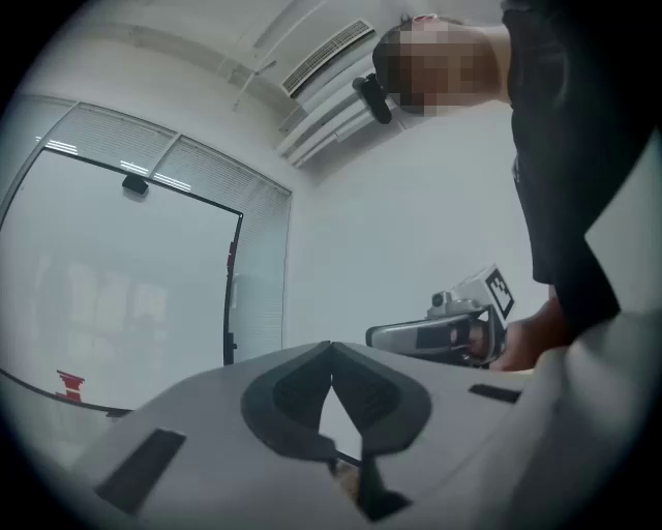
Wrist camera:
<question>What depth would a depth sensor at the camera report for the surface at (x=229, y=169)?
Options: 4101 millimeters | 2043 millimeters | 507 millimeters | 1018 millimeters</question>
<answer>1018 millimeters</answer>
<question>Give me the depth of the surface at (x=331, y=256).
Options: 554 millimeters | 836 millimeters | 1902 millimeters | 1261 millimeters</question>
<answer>1261 millimeters</answer>
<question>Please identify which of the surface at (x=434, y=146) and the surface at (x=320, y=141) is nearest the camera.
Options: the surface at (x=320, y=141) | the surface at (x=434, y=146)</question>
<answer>the surface at (x=434, y=146)</answer>
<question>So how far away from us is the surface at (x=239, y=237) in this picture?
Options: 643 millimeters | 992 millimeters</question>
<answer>992 millimeters</answer>
